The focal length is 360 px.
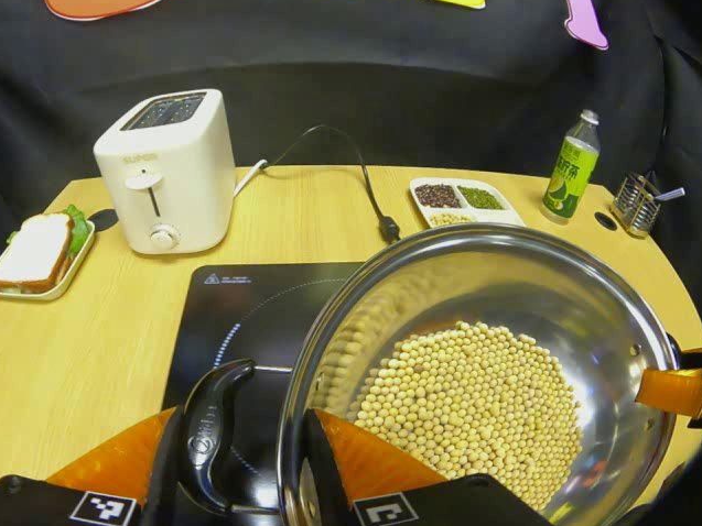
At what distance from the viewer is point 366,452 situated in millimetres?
103

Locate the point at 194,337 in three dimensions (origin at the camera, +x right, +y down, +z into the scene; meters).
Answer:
(-0.113, 0.063, 0.236)

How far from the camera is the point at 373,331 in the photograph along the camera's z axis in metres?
0.200

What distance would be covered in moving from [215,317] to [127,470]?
18.4 cm

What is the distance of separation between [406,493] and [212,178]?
0.333m

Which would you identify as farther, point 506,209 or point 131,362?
point 506,209

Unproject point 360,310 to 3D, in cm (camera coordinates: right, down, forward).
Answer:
(0.6, 2.8, 18.1)

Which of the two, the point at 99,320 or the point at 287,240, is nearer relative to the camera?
the point at 99,320

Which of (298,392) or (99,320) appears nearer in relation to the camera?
(298,392)

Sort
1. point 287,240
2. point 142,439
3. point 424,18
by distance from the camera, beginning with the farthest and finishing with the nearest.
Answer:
point 424,18
point 287,240
point 142,439

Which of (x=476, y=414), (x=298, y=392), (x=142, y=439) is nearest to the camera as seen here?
(x=142, y=439)

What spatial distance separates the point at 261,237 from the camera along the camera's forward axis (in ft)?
1.315

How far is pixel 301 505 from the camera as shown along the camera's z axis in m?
0.097

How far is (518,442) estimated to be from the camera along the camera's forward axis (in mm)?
181

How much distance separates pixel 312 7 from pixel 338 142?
10.70 inches

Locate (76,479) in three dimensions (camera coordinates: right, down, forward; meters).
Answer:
(-0.073, 0.074, 0.060)

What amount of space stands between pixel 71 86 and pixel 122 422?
579 mm

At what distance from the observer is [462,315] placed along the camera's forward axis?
23.8 cm

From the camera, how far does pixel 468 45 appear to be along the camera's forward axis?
0.493 meters

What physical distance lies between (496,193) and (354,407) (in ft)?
1.459

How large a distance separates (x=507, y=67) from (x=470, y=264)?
571mm

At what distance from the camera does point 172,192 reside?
0.294 m

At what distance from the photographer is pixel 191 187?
302mm
